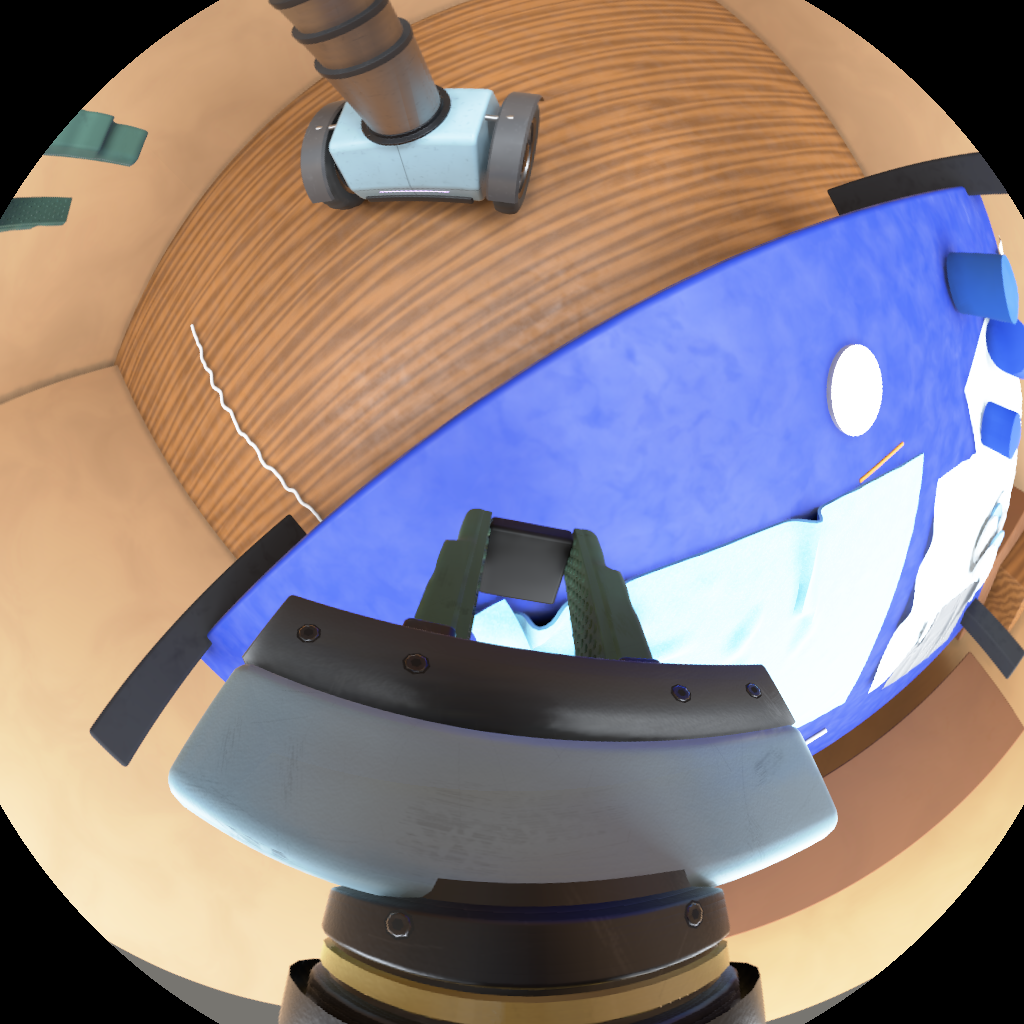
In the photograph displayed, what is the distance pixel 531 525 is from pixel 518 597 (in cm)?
3.4

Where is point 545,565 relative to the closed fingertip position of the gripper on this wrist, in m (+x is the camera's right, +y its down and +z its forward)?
(0.007, 0.010, -0.006)

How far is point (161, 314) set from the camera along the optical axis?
0.828 meters

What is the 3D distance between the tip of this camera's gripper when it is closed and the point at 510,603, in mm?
228

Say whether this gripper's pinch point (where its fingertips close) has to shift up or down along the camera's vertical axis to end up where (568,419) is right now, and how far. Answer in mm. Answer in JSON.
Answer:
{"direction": "up", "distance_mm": 87}

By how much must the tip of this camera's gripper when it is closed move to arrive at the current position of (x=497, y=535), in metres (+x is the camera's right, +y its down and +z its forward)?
(-0.013, -0.002, -0.012)

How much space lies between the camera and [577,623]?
11.2 centimetres

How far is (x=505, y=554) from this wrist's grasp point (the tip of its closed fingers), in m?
0.014

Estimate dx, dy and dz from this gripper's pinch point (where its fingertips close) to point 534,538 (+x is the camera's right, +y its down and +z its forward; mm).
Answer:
(2, -1, -12)

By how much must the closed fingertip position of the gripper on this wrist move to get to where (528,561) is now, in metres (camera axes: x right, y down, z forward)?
(0.000, 0.009, -0.007)

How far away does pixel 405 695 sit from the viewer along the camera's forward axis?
0.161 ft

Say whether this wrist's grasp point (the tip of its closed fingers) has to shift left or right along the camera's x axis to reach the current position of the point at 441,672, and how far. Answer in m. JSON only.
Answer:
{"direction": "left", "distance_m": 0.019}

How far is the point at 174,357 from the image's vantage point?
923mm

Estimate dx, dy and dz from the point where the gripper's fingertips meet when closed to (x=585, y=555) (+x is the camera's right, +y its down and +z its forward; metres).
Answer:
(0.020, 0.004, -0.024)

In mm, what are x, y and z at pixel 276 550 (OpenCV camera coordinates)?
(-556, 91, 709)

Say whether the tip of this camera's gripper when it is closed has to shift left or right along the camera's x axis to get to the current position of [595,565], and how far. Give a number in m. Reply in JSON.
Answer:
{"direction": "right", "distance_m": 0.022}

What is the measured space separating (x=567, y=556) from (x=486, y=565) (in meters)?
0.034

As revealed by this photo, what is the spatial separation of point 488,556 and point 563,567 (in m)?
0.032

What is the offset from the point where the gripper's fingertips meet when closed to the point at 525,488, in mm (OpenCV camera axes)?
(4, -32, 155)

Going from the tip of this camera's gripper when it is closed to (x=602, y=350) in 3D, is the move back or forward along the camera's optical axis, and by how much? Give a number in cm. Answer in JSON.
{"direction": "forward", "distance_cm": 10.1}
